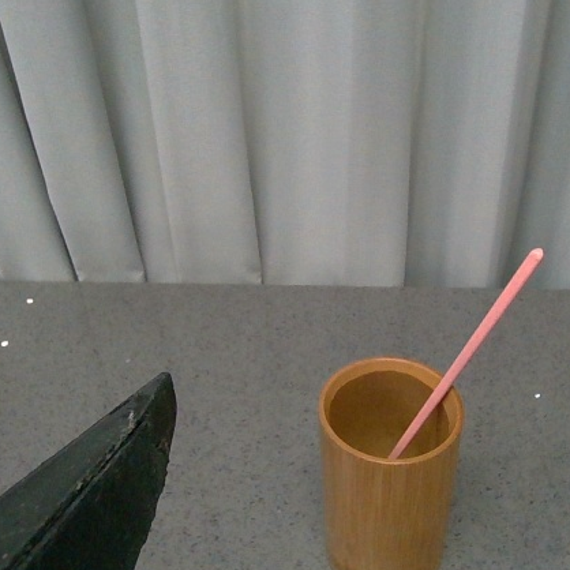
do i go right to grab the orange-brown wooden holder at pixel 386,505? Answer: yes
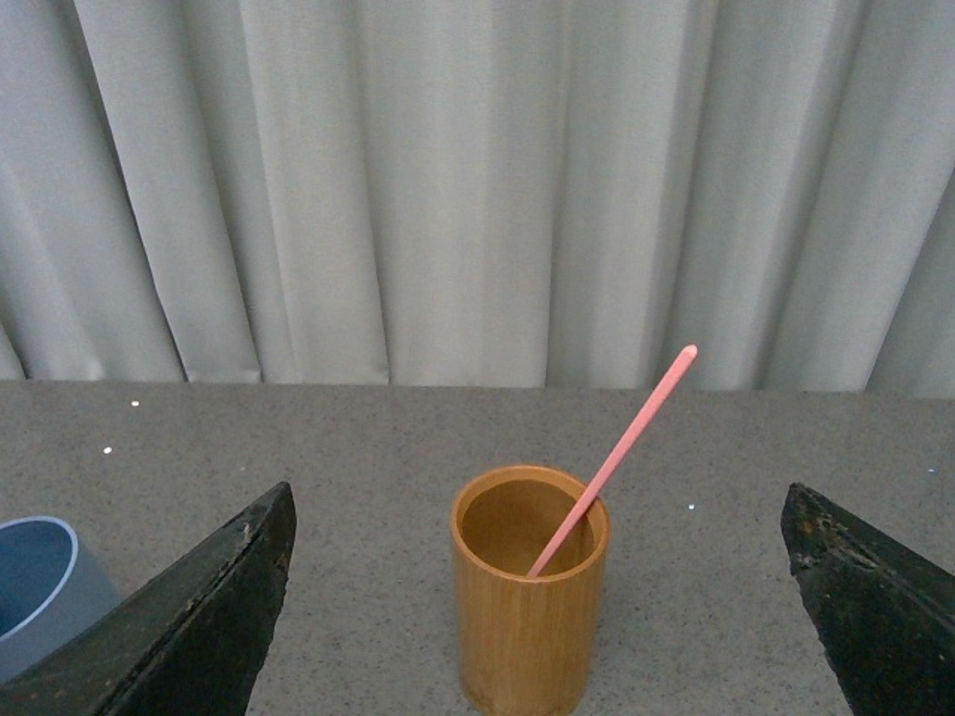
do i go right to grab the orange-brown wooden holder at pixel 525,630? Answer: yes
